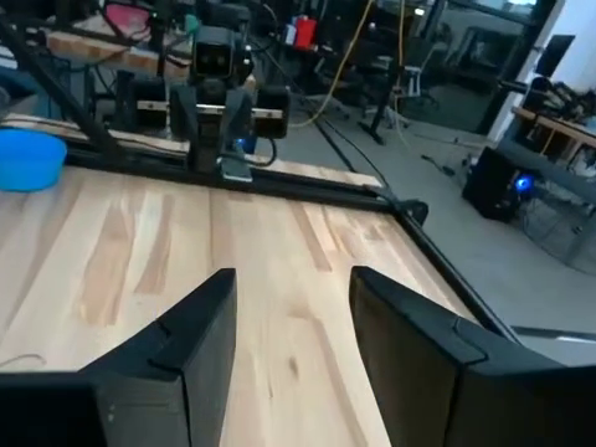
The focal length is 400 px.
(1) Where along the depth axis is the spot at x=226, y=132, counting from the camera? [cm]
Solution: 42.1 centimetres or so.
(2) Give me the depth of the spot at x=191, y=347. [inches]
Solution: That's 2.5 inches.
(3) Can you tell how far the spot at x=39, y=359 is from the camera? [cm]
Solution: Roughly 31.7 centimetres from the viewpoint.
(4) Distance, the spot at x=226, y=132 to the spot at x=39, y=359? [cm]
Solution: approx 27.2 centimetres
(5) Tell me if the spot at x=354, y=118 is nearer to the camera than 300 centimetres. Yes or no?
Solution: No
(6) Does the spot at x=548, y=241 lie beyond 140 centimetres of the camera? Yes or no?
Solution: Yes
